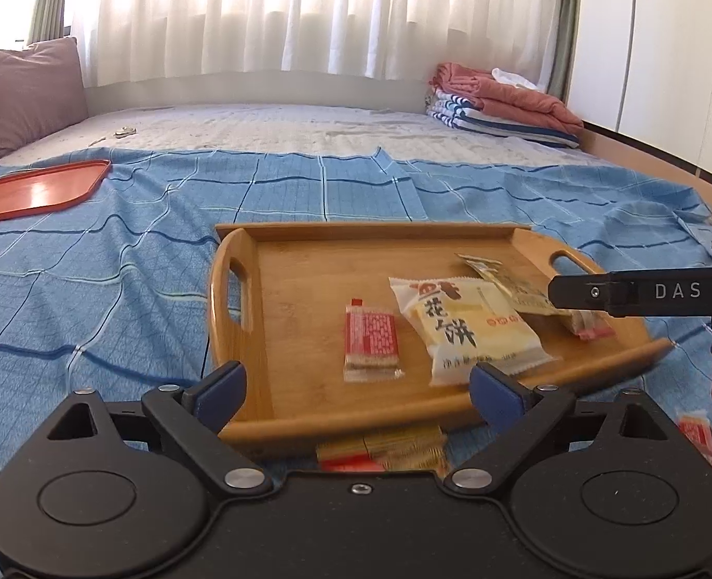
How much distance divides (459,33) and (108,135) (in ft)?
4.84

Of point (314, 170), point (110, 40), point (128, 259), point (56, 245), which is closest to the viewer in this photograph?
point (128, 259)

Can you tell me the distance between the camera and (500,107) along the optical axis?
121.5 centimetres

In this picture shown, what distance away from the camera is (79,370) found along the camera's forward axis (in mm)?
198

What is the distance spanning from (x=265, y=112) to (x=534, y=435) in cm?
141.5

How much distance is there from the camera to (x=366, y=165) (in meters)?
0.68

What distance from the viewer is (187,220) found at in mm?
411

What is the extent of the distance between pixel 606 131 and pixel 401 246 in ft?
4.46

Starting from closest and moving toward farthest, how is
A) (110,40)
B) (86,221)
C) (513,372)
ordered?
(513,372) → (86,221) → (110,40)

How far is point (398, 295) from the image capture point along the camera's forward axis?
0.973 feet

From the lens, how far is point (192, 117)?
44.21 inches

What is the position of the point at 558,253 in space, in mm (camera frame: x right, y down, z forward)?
(228, -38, 396)

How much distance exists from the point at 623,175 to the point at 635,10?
78.5 cm

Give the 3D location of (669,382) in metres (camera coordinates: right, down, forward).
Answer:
(0.273, 0.086, 0.251)

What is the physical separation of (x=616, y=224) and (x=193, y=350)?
2.141ft

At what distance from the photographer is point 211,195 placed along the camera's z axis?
1.648ft

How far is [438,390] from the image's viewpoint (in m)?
0.23

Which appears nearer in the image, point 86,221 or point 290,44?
point 86,221

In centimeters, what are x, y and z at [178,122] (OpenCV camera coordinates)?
(-55.3, -50.8, 103.2)

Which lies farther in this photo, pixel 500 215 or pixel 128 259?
pixel 500 215

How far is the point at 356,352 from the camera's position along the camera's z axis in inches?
9.93

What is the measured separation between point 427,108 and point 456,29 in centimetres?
40.7

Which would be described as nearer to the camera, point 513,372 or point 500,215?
point 513,372
